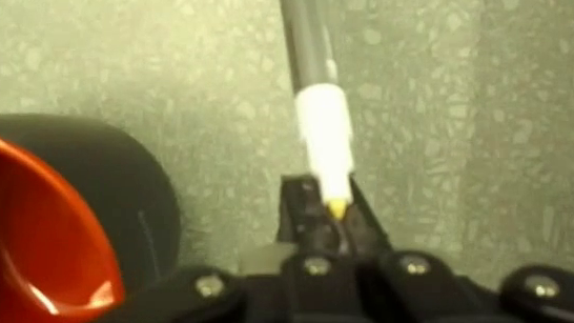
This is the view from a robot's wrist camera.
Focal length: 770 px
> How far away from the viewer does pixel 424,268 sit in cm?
13.2
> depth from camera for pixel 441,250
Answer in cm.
24.8
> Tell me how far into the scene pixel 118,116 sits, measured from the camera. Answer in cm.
25.4
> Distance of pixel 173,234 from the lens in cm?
23.6
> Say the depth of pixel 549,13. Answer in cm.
23.2
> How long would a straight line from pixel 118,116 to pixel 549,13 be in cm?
13.5
